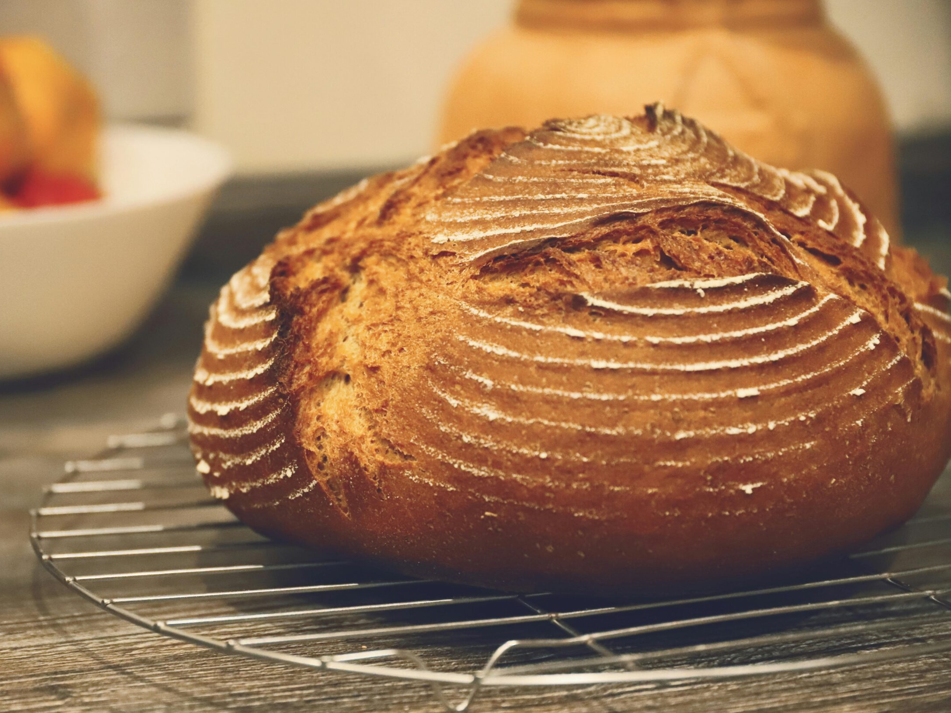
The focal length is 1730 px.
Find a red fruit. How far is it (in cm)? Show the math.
Pixel: (53, 189)
Opposite edges: (16, 190), (98, 189)
Size in pixels = √((98 - 16)² + (190 - 189)²) = 82 px
Actual size ≈ 3.8 cm
Depth = focal length · actual size / size in pixels = 1730 · 3.8 / 82 = 80.2 cm
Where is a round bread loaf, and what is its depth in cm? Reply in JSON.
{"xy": [579, 366], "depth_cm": 53.1}
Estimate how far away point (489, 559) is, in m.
0.540
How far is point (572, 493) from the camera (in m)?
0.529
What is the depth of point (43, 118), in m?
0.817
